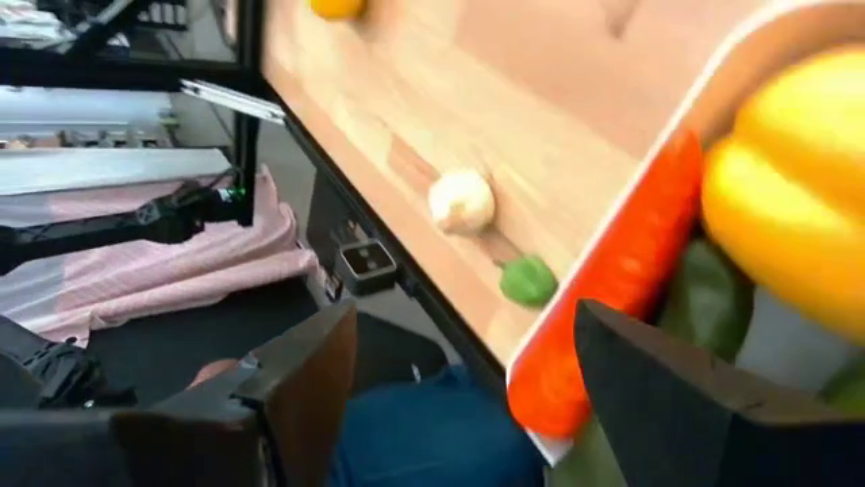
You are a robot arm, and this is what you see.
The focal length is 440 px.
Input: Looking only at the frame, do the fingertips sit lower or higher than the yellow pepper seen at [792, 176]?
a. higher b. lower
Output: b
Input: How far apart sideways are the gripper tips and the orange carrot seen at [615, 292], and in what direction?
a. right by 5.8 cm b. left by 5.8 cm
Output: a
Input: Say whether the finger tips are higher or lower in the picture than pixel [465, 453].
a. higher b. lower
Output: a
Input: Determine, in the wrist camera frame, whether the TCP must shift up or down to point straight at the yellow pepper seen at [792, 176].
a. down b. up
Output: b
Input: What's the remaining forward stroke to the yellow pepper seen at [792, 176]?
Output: 1.6 cm
